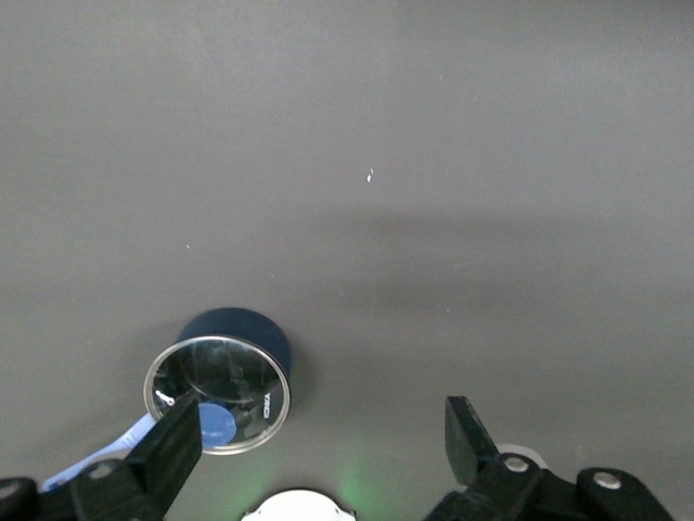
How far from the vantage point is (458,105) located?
0.48 meters

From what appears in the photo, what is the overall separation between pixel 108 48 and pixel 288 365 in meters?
0.42

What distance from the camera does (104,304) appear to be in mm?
546

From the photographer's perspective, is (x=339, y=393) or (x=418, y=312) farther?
(x=339, y=393)

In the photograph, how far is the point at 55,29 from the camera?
1.420ft

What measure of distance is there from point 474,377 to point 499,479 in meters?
0.55

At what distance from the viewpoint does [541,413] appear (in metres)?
0.65

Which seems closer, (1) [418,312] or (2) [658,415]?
(1) [418,312]

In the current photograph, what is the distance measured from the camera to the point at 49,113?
46.0 centimetres

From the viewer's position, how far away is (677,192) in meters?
0.53

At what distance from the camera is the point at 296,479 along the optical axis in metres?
0.67

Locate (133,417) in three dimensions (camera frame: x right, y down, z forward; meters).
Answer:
(-0.318, 0.223, 0.612)

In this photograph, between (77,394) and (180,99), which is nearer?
(180,99)

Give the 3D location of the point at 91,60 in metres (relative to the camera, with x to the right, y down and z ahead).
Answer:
(-0.276, -0.218, 0.444)

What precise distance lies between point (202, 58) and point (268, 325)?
0.32 metres

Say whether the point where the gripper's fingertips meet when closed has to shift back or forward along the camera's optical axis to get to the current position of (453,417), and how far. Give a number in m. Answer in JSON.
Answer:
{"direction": "back", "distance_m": 0.028}

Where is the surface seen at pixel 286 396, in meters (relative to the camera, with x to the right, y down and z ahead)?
(-0.078, 0.162, 0.516)

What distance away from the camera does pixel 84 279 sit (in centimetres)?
53.2

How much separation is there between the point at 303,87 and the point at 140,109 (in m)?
0.18

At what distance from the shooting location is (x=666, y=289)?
0.58 meters

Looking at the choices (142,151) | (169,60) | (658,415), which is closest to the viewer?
(169,60)

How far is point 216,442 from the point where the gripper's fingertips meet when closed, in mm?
370

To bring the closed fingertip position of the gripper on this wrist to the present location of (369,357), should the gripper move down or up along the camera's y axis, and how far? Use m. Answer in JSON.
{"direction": "down", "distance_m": 0.069}

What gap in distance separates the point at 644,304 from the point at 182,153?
0.65m

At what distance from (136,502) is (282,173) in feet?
1.45

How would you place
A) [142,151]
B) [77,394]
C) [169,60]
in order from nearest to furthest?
[169,60] < [142,151] < [77,394]

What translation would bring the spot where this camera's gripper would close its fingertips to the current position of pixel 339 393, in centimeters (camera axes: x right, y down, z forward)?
(-0.5, 12.6, 45.2)
